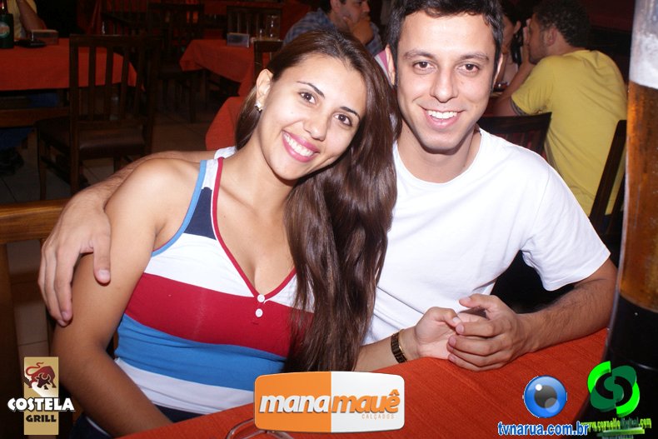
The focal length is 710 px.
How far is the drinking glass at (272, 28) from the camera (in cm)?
460.0
